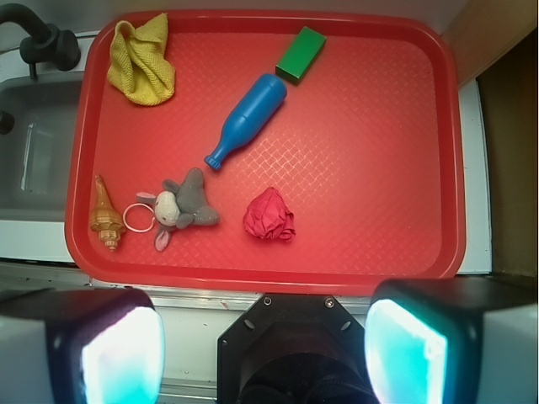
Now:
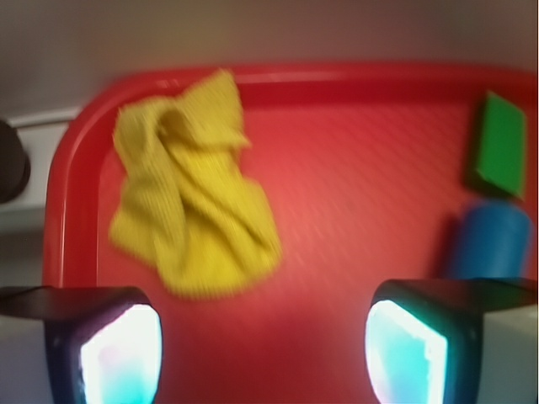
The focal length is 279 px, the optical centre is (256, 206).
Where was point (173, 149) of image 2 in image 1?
[130, 41]
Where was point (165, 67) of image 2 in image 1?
[139, 11]
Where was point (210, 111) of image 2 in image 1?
[150, 29]
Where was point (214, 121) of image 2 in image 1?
[149, 32]
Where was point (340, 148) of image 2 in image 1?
[213, 51]
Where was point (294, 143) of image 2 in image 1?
[192, 48]
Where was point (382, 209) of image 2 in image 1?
[226, 80]
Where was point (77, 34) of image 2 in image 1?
out of view
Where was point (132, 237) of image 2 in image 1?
[115, 77]
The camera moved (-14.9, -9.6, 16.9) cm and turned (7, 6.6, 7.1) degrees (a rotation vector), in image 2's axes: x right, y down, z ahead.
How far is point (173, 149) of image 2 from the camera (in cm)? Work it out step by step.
Match in image 1: (130, 41)
Lens distortion: too large to triangulate
Depth by eye ≈ 10.5 cm
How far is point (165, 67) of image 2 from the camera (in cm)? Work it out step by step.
Match in image 1: (139, 11)
Lens distortion: too large to triangulate
Depth by eye ≈ 14.0 cm
